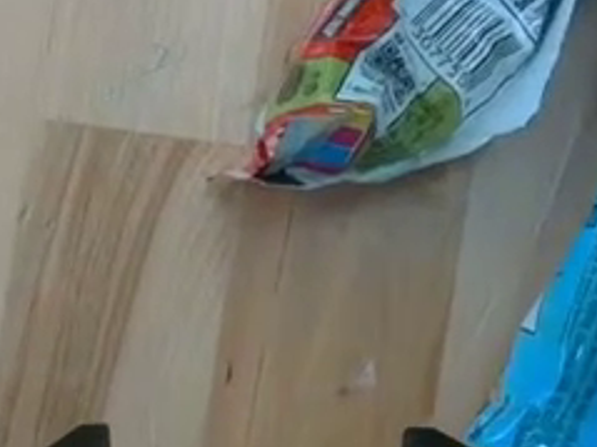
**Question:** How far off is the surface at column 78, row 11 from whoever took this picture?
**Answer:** 163 mm

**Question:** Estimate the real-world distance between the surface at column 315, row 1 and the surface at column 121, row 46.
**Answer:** 39 mm

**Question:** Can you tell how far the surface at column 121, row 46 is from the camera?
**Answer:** 163 mm

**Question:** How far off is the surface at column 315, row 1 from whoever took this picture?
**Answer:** 166 mm

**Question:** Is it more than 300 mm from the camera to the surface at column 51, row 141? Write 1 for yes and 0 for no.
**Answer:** 0

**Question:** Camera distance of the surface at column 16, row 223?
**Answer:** 159 mm

